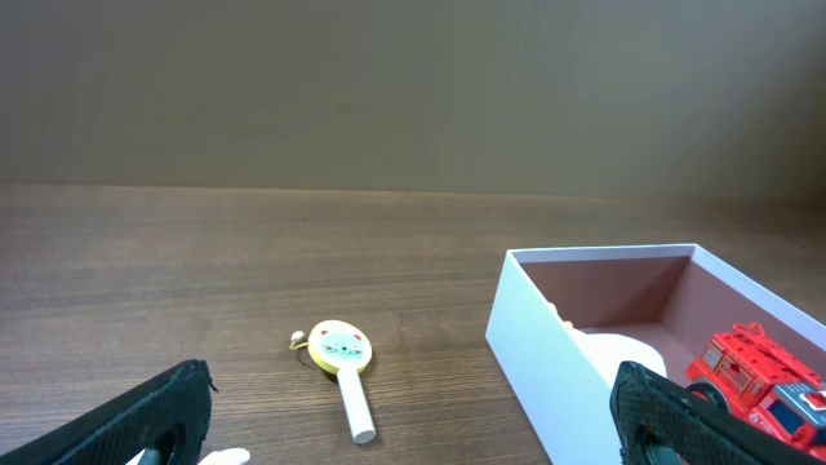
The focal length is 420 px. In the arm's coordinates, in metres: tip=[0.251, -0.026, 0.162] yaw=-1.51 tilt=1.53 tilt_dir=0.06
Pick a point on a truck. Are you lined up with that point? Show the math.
Truck: pixel (746, 375)
Where the gripper would land if lowered straight down: below the picture
Offset right in the picture ~ 0.240 m
Offset up in the picture ~ 0.137 m
Picture right, in the arm's axes = (cos(yaw), sin(yaw)) = (cos(-1.51), sin(-1.51)) = (0.061, -0.998)
Picture up, in the arm's axes = (-sin(yaw), cos(yaw)) = (0.998, 0.061)
Move = offset right * picture right + offset up * picture up = 0.240 * (0.061, -0.998) + 0.137 * (0.998, 0.061) = (0.151, -0.231) m
Target = tip + move = (0.251, -0.026) + (0.151, -0.231) = (0.402, -0.257) m
Length of the move = sqrt(0.151**2 + (-0.231)**2) = 0.276 m
Lined up (within 0.02 m)? 0.276 >= 0.02, so no
